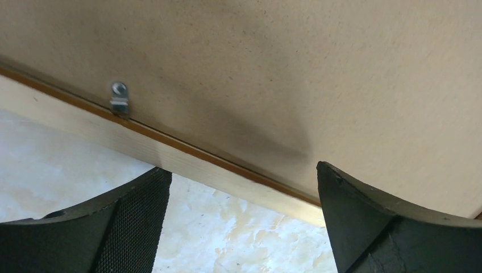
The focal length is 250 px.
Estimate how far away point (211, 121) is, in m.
0.14
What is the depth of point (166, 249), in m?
0.19
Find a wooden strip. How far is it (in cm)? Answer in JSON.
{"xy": [32, 99], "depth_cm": 12.0}
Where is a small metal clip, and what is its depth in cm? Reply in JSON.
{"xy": [119, 100], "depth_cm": 13.0}
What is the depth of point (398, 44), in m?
0.14
